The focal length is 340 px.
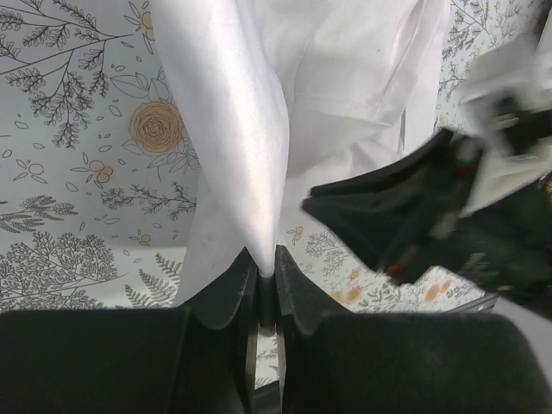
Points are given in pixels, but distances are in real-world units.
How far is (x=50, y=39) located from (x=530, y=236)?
30.4 cm

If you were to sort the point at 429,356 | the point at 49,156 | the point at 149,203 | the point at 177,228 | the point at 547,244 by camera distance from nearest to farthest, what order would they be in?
the point at 429,356
the point at 547,244
the point at 49,156
the point at 149,203
the point at 177,228

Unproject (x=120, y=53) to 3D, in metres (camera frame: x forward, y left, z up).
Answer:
(0.223, 0.099, 0.105)

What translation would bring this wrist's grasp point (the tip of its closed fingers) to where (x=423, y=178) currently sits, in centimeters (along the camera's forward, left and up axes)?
(5.5, -9.5, 3.7)

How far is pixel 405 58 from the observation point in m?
0.318

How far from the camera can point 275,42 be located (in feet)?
0.834

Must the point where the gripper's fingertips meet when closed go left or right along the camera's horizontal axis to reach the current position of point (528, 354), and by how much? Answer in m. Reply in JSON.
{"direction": "right", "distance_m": 0.026}

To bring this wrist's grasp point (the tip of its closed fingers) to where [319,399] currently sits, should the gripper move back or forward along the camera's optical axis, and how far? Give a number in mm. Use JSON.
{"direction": "back", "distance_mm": 97}

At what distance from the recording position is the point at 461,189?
0.609 ft

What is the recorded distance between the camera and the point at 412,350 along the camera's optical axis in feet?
0.103

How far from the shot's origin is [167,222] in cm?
28.9

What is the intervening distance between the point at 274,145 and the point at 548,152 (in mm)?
125

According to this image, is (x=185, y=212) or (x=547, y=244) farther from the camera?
(x=185, y=212)

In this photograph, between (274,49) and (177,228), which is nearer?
(274,49)

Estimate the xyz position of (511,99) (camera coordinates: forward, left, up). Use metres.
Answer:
(0.146, -0.105, 0.048)

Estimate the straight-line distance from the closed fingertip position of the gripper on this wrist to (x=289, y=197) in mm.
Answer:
190

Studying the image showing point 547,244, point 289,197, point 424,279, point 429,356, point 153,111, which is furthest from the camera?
point 424,279

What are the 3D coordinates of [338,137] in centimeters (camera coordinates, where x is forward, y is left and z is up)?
(31.3, -6.4, 6.7)

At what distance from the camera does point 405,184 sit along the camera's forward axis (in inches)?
8.53

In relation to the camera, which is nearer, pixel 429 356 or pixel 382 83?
pixel 429 356

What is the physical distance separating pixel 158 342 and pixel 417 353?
0.97 inches

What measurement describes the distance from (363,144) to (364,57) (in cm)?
8.4

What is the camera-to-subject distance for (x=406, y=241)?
220 mm

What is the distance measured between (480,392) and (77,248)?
0.929ft

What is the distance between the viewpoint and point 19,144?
214 mm

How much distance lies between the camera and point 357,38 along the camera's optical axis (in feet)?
0.924

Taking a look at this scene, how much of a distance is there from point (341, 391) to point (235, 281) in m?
0.062
